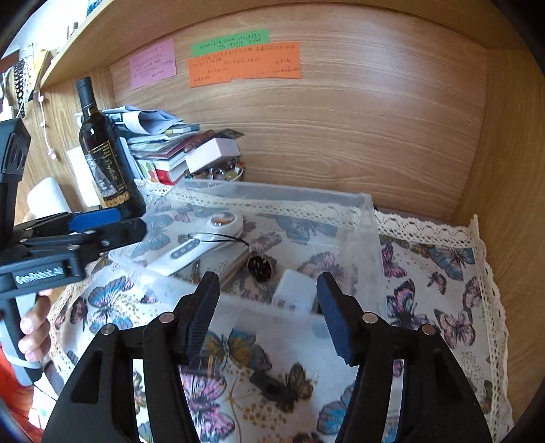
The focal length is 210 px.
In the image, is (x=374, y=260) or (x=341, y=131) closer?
(x=374, y=260)

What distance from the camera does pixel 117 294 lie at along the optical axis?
214mm

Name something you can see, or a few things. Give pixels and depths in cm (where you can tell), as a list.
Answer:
- clear bin (371, 245)
- wooden alcove (374, 129): 27.2 cm

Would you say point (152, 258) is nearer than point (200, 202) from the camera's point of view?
Yes

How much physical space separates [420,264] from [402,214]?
0.277 ft

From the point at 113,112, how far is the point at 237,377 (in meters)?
0.416

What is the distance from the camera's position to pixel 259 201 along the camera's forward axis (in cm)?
31.5

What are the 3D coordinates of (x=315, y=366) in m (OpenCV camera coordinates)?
(0.043, 0.126, 0.155)

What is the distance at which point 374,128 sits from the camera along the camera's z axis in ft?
0.889

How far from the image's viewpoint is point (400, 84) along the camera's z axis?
0.687 feet

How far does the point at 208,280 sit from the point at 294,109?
0.299 m

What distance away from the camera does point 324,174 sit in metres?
0.353

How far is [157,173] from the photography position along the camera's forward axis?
33.0 centimetres

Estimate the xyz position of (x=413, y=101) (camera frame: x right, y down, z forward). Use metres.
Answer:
(0.218, -0.187, 0.216)

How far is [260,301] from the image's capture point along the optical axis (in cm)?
21.3

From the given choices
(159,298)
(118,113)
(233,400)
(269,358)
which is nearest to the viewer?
(233,400)

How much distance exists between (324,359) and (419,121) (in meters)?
0.343

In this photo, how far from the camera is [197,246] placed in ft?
0.801
